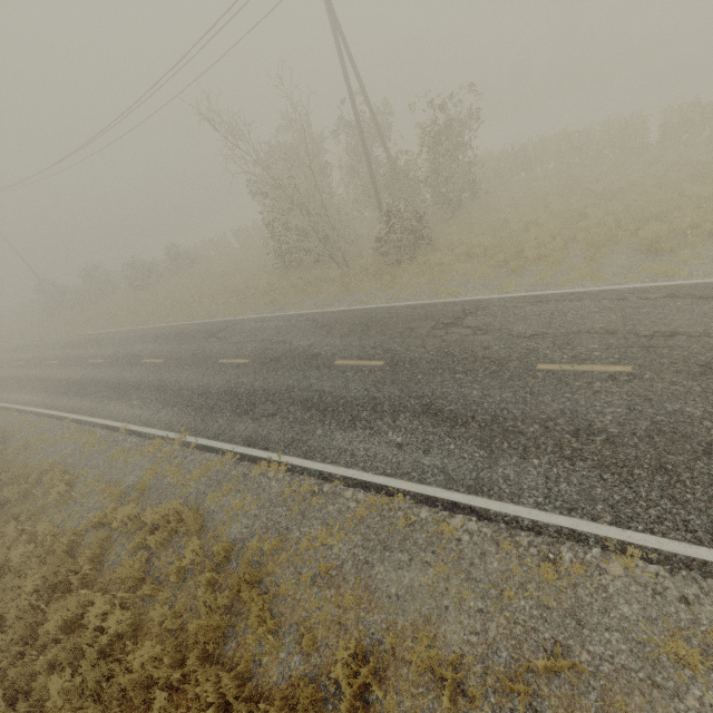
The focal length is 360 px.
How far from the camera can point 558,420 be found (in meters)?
7.06

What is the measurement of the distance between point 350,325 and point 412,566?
8.67 metres

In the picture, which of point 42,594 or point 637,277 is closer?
point 42,594

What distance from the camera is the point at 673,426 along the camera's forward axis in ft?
20.3

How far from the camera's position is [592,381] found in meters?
7.50

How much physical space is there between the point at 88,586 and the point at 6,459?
32.3 feet

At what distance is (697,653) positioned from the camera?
13.6 feet

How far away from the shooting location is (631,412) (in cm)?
665

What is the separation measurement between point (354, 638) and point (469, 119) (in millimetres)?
20528

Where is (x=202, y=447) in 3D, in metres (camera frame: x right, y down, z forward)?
(-4.61, 2.71, 10.66)

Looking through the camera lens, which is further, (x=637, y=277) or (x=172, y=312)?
(x=172, y=312)

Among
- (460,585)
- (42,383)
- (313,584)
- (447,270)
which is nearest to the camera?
(460,585)

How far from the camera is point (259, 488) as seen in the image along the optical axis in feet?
28.6

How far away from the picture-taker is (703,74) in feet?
89.3

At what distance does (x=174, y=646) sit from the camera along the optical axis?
6.46 meters

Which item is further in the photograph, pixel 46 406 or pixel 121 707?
pixel 46 406

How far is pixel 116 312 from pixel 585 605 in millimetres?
34379

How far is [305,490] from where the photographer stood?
8.16 m

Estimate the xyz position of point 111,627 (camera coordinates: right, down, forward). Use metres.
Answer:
(-4.69, 5.20, 6.84)

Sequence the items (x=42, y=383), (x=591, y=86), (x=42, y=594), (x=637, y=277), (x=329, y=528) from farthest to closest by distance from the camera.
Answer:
(x=591, y=86)
(x=42, y=383)
(x=637, y=277)
(x=42, y=594)
(x=329, y=528)

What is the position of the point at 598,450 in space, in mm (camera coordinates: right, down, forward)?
(4301, 1671, 6328)

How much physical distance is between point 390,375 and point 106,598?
8141 millimetres
